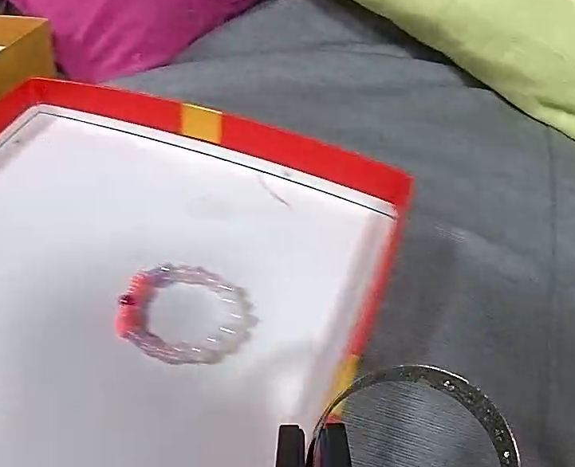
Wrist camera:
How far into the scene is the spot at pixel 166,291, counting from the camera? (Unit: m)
0.214 m
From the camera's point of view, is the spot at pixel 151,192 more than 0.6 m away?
no
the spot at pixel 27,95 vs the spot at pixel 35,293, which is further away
the spot at pixel 27,95
